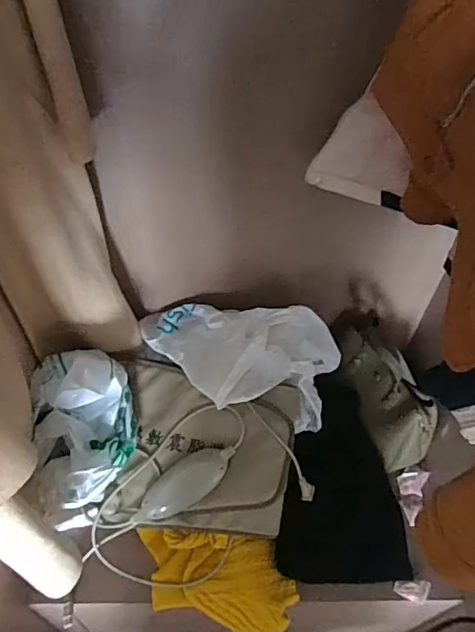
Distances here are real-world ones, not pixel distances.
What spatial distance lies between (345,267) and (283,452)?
1.135ft

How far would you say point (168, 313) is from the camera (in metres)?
0.930

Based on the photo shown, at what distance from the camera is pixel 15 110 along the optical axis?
1.764ft

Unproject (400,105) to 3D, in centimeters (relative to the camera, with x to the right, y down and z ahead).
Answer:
(16.5, -21.3, 51.0)

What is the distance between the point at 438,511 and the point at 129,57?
611mm

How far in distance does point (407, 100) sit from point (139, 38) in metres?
0.337

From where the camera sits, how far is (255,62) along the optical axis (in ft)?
2.213

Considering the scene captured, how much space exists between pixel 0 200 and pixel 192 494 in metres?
0.521

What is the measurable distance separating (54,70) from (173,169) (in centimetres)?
24.4

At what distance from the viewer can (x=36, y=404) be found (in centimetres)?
71.2

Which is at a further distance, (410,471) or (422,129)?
(410,471)

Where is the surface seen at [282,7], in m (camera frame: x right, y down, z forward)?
(0.056, -0.385, 0.628)

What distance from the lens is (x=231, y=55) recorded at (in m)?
0.662

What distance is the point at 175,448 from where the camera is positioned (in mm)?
817

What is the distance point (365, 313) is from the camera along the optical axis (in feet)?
3.145

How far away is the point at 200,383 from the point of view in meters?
0.788

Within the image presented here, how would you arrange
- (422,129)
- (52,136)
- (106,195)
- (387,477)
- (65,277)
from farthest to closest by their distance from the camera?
(387,477), (106,195), (65,277), (52,136), (422,129)

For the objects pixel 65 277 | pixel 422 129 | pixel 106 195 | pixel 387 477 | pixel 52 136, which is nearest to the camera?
pixel 422 129

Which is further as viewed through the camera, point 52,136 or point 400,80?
point 52,136

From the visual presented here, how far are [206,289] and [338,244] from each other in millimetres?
252

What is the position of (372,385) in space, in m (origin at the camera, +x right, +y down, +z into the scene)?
(0.252, 0.131, 0.922)

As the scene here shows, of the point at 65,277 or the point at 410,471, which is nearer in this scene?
the point at 65,277

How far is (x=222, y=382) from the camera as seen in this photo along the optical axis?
762 millimetres
